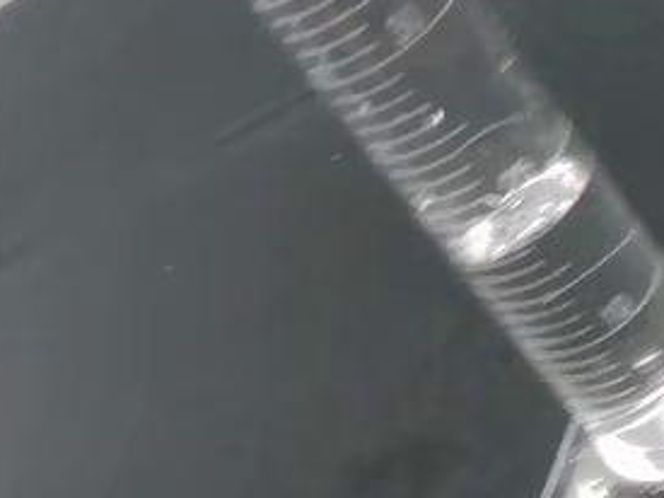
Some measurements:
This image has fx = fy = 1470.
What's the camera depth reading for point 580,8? The depth is 16.3 inches.
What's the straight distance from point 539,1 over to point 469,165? Somewhere around 9.2 inches.
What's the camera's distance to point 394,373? It's roughly 13.2 inches from the lens.
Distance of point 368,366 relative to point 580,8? Roughly 5.2 inches in a straight line.
